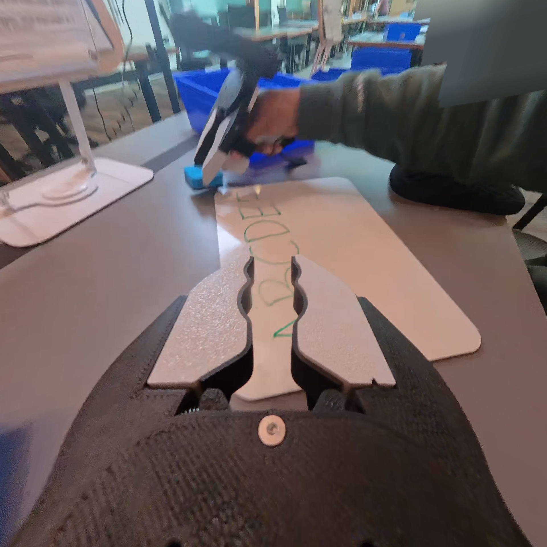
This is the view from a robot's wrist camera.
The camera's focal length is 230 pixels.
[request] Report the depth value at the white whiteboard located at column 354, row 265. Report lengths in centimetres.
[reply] 26.8
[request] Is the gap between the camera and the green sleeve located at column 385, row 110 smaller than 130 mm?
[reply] no
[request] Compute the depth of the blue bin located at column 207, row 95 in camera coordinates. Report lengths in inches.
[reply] 16.7
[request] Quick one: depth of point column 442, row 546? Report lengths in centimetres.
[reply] 3.6
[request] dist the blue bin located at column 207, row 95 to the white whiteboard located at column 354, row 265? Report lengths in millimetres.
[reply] 418
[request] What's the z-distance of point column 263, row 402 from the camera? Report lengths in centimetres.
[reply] 17.6
